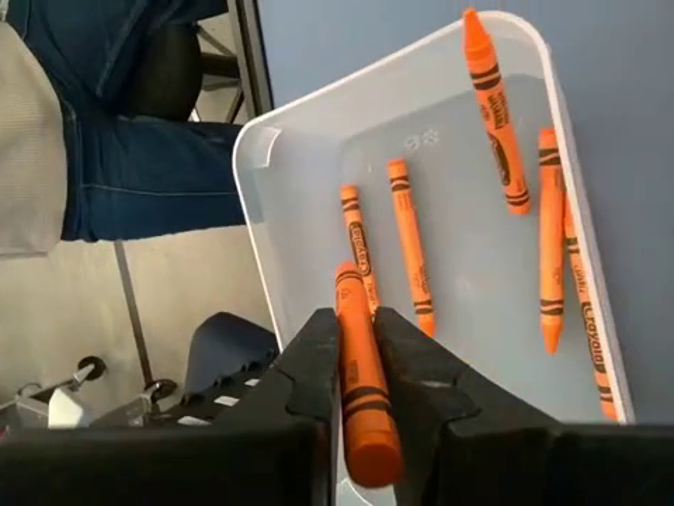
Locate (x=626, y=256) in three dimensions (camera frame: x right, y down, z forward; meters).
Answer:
(0.112, 0.001, 0.181)

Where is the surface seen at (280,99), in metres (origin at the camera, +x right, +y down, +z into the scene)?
(-0.033, -0.088, 0.260)

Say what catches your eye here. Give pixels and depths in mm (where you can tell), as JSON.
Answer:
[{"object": "orange crayon", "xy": [360, 373], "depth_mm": 80}, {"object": "clear plastic tray", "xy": [289, 211]}]

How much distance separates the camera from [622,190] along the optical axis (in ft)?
0.583

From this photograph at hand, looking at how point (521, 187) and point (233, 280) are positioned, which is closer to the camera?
point (521, 187)

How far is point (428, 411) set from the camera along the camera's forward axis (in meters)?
0.066

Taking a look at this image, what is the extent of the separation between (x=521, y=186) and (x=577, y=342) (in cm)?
7.2

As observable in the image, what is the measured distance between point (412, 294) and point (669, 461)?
0.198 metres

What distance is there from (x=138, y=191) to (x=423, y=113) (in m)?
0.578

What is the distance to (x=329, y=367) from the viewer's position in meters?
0.072

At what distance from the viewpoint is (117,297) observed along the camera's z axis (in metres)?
1.915

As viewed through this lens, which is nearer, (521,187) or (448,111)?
(521,187)

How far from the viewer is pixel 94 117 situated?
640 millimetres

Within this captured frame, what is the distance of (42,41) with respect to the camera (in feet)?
1.904

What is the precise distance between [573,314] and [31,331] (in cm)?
304.6

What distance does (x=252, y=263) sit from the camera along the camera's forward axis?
140.3cm

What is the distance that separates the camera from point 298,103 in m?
0.171

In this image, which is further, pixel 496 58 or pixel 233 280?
pixel 233 280
